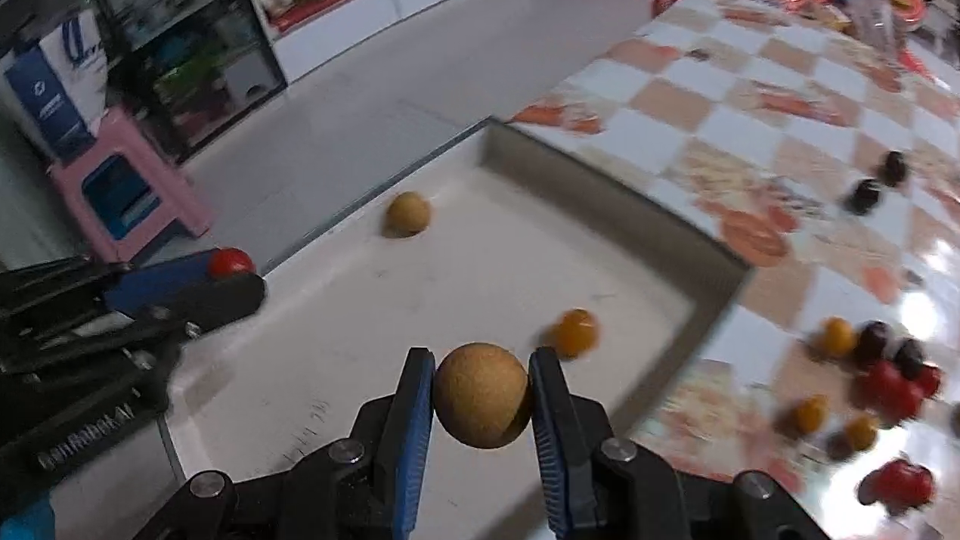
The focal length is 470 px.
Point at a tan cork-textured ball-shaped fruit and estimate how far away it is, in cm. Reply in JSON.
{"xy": [480, 390], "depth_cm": 10.0}
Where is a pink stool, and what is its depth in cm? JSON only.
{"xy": [119, 138], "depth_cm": 92.8}
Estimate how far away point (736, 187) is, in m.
0.295
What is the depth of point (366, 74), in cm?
162.4
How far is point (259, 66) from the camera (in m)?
1.484
